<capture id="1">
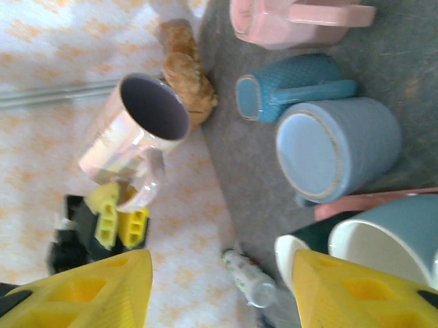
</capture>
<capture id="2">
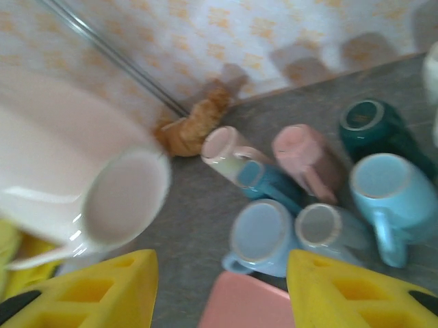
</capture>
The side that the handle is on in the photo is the right.
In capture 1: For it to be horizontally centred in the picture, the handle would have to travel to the left.
